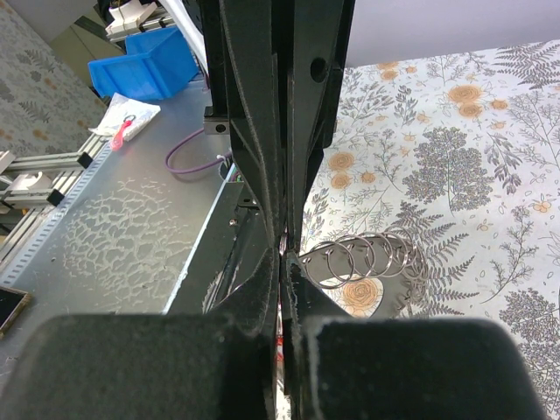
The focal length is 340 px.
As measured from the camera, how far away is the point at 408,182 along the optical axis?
1.504 feet

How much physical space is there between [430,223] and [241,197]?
273mm

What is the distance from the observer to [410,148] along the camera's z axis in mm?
494

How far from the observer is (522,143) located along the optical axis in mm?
439

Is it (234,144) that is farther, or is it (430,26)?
(430,26)

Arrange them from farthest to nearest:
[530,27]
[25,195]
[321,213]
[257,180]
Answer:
[25,195], [530,27], [321,213], [257,180]

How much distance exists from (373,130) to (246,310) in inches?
20.02

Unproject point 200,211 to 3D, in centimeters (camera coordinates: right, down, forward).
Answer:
(-13.1, -0.4, 54.7)

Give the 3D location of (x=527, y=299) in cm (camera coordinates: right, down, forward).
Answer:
(23.8, 8.3, 32.9)

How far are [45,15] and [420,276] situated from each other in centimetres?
268.2

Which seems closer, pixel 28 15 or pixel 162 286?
pixel 162 286

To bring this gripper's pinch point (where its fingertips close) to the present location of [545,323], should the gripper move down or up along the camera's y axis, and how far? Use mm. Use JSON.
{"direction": "down", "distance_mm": 83}

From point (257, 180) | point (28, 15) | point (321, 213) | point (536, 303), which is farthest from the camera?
point (28, 15)

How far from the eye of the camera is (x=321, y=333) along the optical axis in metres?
0.034

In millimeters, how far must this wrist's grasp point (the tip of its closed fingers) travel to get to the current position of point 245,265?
315

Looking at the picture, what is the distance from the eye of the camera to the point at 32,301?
1.782ft

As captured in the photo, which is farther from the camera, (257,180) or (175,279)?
(175,279)

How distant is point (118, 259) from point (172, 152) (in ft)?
0.786

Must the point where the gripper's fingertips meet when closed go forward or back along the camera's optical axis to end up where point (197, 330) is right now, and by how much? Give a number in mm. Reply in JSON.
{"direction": "back", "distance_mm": 116}

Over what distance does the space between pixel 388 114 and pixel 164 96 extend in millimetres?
543

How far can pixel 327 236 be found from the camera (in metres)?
0.446

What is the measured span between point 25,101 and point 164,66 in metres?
1.622

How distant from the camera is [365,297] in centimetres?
38.1

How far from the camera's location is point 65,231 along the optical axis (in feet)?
2.072

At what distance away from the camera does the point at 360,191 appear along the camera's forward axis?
0.475 m

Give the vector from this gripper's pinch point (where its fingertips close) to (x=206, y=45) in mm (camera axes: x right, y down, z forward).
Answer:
(-36, -99, 13)

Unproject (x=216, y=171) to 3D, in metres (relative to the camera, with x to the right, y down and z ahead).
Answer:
(-0.116, -0.075, 0.597)
